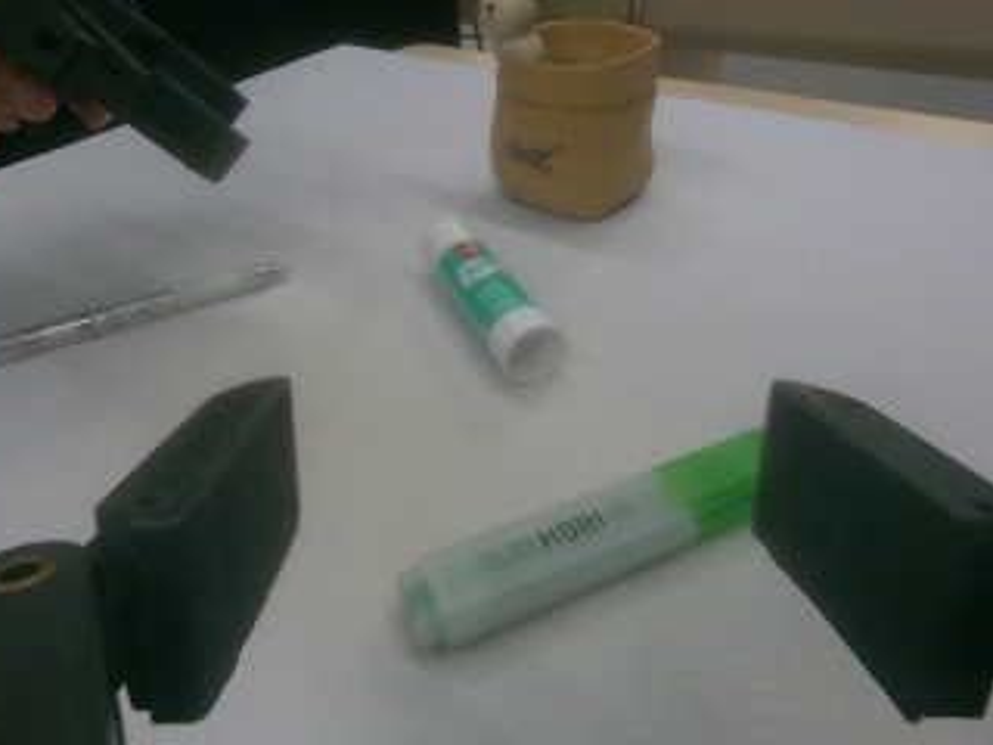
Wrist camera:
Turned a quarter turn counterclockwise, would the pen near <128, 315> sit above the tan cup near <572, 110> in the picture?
no
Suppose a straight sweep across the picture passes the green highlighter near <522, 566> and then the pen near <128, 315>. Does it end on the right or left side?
left
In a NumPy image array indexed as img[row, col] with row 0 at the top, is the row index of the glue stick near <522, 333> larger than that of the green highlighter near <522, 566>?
no
